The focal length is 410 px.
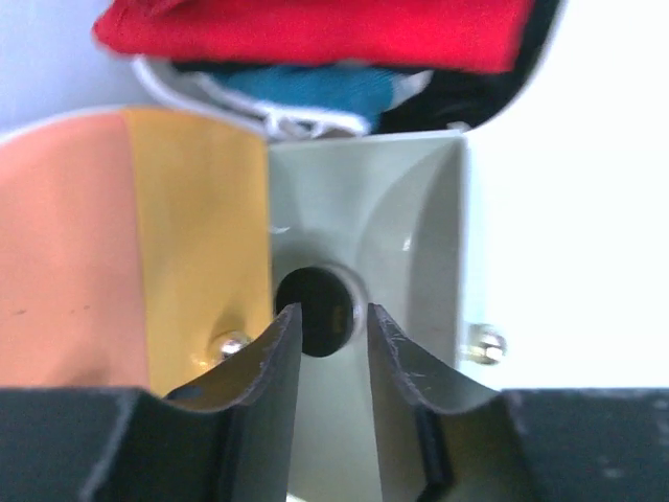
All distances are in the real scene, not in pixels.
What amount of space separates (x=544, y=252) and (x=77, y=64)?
35.3 centimetres

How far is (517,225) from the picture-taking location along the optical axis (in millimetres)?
267

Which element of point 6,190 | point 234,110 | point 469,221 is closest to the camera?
point 6,190

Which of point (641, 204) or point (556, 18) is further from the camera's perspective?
point (641, 204)

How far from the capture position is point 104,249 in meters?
0.154

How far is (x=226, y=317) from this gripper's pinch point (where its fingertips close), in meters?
0.081

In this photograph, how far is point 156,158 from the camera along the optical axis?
0.559ft

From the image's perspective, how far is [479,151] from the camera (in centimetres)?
26.9

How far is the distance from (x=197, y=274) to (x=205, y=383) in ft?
0.396

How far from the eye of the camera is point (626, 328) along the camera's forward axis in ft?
0.831

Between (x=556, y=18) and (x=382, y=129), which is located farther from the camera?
(x=382, y=129)

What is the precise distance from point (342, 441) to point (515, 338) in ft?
0.462

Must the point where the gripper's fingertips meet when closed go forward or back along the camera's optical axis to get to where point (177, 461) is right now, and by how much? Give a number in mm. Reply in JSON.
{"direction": "back", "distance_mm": 106}

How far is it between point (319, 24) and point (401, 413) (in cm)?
16.7

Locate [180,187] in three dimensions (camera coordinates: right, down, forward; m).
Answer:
(-0.070, -0.030, 0.181)

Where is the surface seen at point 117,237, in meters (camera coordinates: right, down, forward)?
(-0.086, -0.006, 0.158)

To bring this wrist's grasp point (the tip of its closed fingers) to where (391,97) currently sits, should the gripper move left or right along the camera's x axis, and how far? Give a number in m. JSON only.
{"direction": "right", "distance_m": 0.029}

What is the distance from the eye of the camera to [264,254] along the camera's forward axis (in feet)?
0.756

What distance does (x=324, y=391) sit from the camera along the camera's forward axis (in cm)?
28.7

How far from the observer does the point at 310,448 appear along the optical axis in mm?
288

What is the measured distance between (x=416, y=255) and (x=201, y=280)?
15.4cm

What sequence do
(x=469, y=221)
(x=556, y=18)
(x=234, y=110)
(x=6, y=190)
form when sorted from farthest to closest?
1. (x=469, y=221)
2. (x=234, y=110)
3. (x=556, y=18)
4. (x=6, y=190)

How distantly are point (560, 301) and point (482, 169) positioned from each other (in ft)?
0.329

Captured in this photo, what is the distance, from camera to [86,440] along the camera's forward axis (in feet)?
0.104

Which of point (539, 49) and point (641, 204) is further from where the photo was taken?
point (641, 204)

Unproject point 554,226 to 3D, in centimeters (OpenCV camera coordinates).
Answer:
(13.9, -1.8, 26.0)

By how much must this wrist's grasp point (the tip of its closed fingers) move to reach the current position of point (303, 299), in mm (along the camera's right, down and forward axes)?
(-20, 11, 110)
